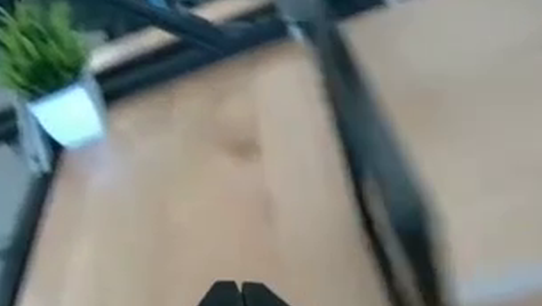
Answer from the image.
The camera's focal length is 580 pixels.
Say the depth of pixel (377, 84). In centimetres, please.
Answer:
28.2
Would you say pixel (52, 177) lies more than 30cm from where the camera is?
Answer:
Yep
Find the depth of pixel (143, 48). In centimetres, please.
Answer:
77.2
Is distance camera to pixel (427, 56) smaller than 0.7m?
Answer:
Yep
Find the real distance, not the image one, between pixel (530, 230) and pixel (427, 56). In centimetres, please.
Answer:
11.9
